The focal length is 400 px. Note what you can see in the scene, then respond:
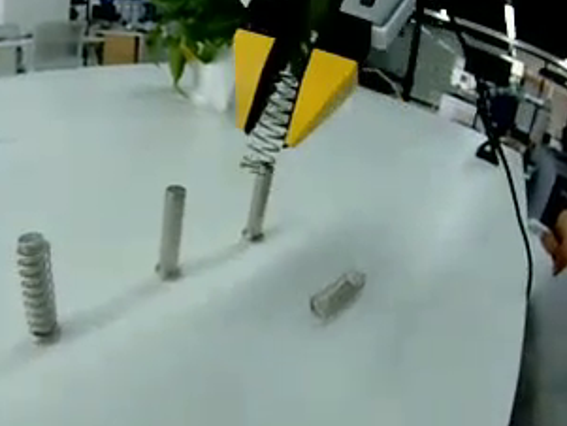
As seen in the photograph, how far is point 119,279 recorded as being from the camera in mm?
228

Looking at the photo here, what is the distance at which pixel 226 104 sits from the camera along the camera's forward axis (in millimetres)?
722

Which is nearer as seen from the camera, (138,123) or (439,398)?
(439,398)

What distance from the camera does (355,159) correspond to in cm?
60.1

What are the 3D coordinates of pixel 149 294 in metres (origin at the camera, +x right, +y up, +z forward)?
(-0.079, -0.049, 0.224)

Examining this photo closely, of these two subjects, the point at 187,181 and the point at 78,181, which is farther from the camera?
the point at 187,181

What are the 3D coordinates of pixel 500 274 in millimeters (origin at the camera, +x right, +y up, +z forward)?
(235, -54, 377)

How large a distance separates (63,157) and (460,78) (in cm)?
579.7

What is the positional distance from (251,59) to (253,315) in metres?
0.142

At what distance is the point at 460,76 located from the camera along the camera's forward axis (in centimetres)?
506.5

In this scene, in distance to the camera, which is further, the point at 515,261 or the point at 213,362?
the point at 515,261

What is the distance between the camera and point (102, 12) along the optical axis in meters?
4.873

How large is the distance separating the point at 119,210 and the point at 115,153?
0.145 meters

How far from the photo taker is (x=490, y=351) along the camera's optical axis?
25.4 cm

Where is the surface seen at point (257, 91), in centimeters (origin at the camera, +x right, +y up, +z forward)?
(-1.0, 5.7, 18.1)

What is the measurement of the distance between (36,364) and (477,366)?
269 mm

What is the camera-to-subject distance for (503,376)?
23.3 centimetres

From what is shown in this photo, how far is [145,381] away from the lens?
0.548ft

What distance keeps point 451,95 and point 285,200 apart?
5.546 m

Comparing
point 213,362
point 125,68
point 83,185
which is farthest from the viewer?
point 125,68

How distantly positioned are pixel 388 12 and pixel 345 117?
77.2 centimetres

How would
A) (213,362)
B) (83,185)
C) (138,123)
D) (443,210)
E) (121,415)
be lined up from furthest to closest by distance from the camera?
(138,123), (443,210), (83,185), (213,362), (121,415)

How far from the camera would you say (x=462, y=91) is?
16.748ft
